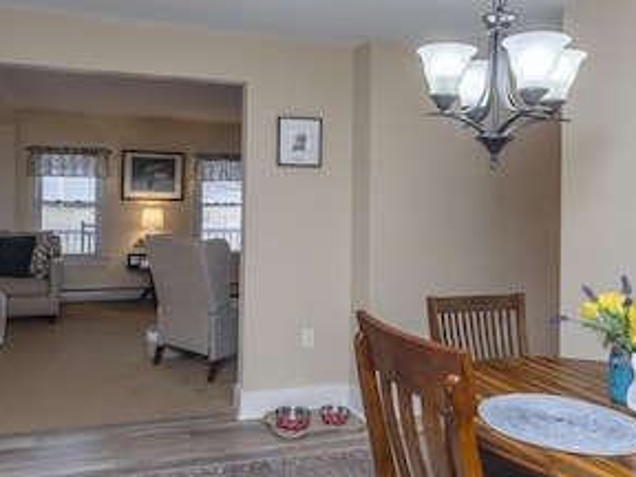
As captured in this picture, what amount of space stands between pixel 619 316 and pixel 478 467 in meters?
0.75

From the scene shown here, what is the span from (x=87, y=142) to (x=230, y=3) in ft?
17.1

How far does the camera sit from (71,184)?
736cm

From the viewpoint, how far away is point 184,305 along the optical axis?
4.55m

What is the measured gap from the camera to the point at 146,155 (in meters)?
7.70

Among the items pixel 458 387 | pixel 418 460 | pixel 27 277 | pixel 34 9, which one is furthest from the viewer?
pixel 27 277

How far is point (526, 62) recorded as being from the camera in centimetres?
171

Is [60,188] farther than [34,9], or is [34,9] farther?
[60,188]

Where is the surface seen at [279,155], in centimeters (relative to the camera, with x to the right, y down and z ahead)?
(-26, -53, 365)

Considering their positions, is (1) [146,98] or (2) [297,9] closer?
(2) [297,9]

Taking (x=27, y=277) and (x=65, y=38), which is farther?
(x=27, y=277)

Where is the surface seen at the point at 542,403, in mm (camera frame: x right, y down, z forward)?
(610, 446, 1732)

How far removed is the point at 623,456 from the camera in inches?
55.1

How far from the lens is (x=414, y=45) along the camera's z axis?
12.0 ft

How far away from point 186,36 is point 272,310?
5.70 feet

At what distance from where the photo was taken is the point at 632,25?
265cm

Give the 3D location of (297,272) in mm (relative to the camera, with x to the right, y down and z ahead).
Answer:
(-151, 201, 3772)

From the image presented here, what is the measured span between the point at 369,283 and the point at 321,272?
0.34 metres

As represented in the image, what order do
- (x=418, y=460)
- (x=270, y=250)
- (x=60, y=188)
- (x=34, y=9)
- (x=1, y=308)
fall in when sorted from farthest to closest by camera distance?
1. (x=60, y=188)
2. (x=1, y=308)
3. (x=270, y=250)
4. (x=34, y=9)
5. (x=418, y=460)

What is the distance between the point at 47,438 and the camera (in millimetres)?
3244

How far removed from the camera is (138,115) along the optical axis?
7.53 metres

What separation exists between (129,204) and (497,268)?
521cm

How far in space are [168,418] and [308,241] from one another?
1.36m
